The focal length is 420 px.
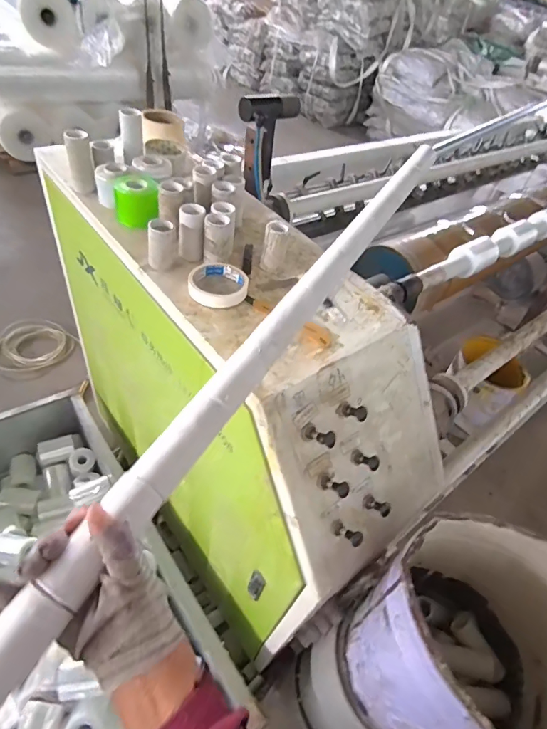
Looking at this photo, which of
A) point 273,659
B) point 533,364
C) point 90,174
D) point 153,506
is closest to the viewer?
point 153,506

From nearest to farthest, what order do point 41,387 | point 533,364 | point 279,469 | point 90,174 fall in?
point 279,469, point 90,174, point 41,387, point 533,364

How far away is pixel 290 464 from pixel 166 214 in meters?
0.443

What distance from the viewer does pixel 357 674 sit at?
2.419ft

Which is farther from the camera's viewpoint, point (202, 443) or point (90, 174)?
point (90, 174)

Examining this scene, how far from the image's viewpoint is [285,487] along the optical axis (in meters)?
0.571

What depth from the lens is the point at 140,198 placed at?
73.9cm

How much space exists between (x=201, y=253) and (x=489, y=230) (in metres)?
0.885

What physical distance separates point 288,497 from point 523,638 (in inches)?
19.74

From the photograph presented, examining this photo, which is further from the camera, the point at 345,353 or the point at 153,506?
the point at 345,353

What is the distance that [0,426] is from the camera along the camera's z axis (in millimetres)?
1318

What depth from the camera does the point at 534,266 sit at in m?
2.385

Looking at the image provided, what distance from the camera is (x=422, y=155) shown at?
2.571 ft

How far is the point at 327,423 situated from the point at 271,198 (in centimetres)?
73.7

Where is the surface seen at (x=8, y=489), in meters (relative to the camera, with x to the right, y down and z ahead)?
(-0.840, 0.397, 1.349)

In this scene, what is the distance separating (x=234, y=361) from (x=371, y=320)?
0.309m

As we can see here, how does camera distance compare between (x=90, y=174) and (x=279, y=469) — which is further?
(x=90, y=174)

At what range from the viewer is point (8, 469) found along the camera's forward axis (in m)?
1.378

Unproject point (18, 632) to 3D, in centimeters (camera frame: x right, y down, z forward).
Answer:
(-17.1, 18.0, 28.6)

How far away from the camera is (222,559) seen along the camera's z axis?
105.5cm

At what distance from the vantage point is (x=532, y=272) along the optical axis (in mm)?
2384

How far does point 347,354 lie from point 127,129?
625 mm

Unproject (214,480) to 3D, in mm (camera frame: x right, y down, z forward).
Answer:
(-152, 301, 1097)
